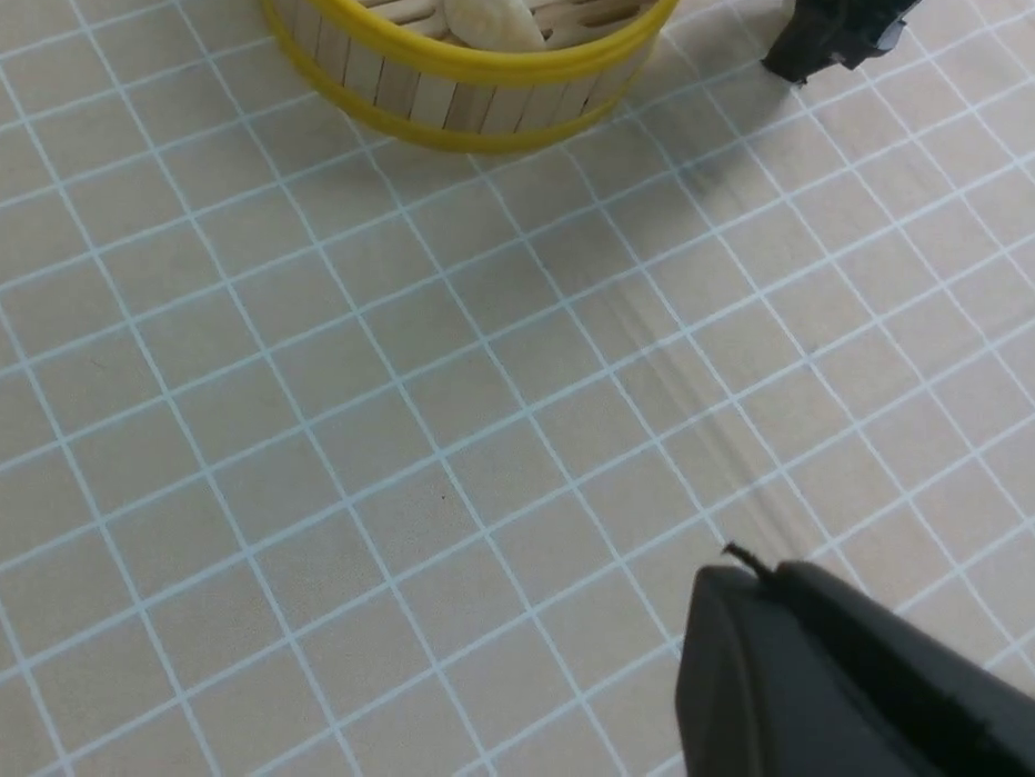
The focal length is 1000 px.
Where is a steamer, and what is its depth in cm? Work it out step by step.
Location: (472, 77)
Endpoints: (294, 65), (642, 65)
Span in the image = 642 - 294 = 348 px
Real span: about 17.8 cm
Distance from the camera = focal length * real span / span in the image = 1000 * 17.8 / 348 = 51.1 cm
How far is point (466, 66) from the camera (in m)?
0.462
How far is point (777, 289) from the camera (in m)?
0.527
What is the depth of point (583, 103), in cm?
51.4
